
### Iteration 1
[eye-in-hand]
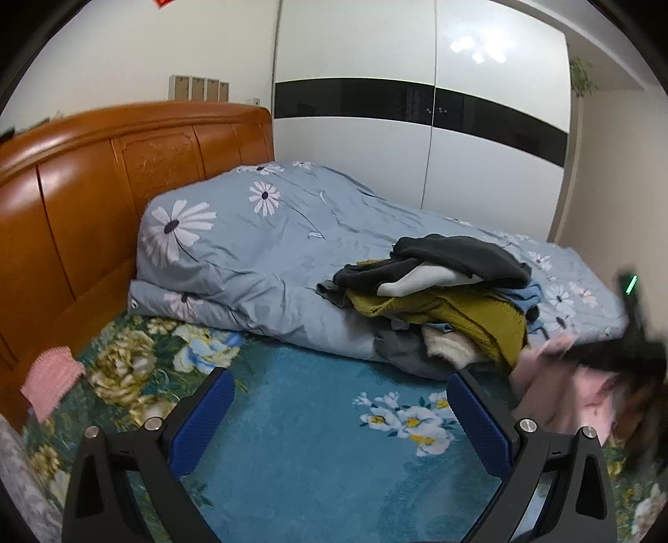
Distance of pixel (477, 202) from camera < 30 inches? No

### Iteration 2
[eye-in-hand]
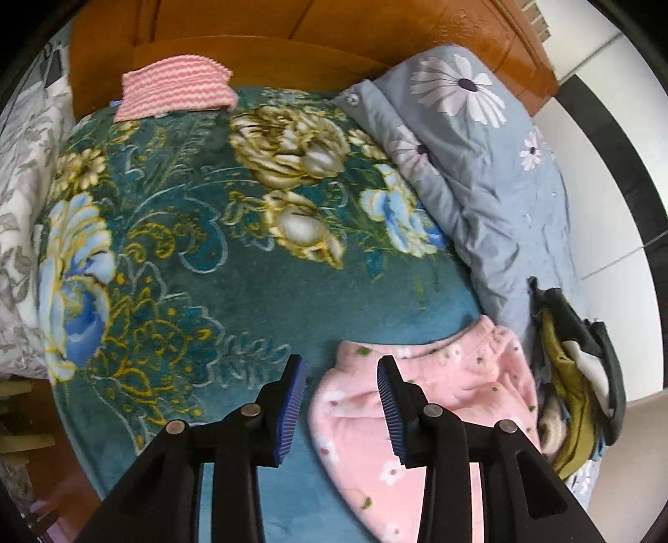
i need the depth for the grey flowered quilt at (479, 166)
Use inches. 14.3 inches
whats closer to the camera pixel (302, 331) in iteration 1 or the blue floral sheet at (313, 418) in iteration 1 The blue floral sheet at (313, 418) in iteration 1
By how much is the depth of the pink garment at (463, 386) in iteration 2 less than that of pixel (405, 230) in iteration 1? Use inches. 30.1 inches

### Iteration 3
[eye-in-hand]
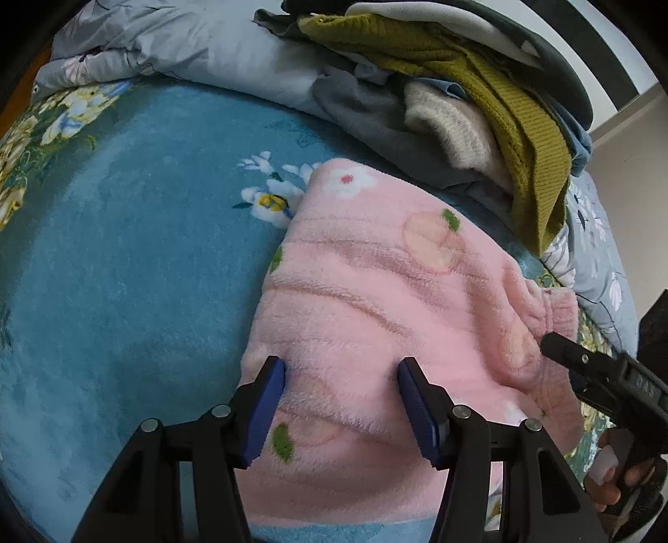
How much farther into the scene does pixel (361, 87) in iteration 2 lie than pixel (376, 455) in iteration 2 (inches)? 7.3 inches
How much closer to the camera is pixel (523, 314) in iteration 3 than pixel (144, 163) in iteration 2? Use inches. 3.0 inches
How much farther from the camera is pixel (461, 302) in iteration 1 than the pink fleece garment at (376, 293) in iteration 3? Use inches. 12.0 inches
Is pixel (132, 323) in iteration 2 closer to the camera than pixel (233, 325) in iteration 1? Yes
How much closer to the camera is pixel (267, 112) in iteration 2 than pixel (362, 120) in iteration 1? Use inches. 40.6 inches
